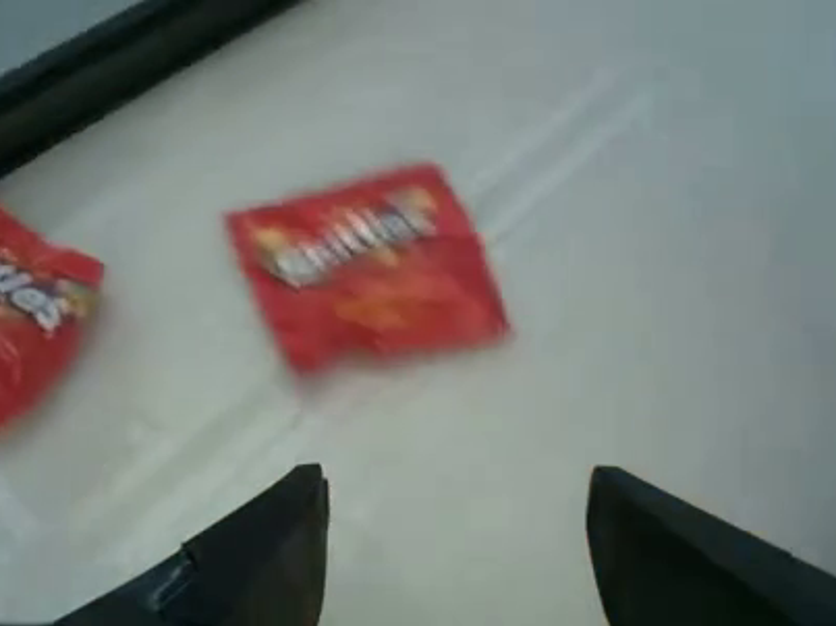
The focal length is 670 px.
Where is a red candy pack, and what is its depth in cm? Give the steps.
Pixel: (361, 251)
Edges: (259, 304), (479, 245)
Apparent size = √((479 - 259)² + (304 - 245)²) = 228 px
Real size ≈ 8.4 cm
Distance from the camera = focal length · real size / apparent size = 670 · 8.4 / 228 = 24.7 cm
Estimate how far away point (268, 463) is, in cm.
21.8
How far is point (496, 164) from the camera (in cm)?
26.4
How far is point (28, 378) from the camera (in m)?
0.20
